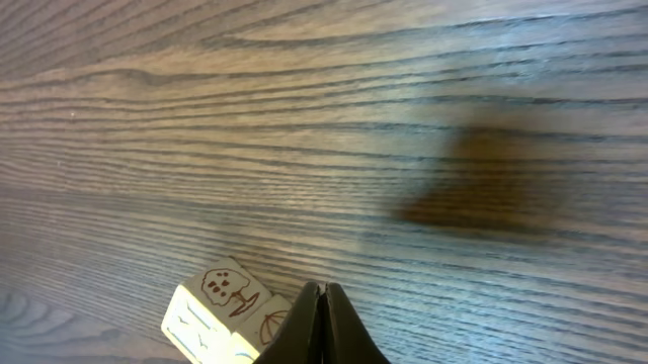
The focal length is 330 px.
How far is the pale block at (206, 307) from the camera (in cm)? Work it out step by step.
Physical size ≈ 2.9 cm
Opposite edges: (177, 288), (237, 327)
Size in the image = √((237 − 177)² + (327 − 288)²) = 72 px
Depth = focal length × physical size / size in the image = 330 × 2.9 / 72 = 13.3 cm
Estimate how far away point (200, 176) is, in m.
0.156
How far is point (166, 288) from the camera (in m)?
0.183
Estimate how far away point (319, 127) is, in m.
0.126
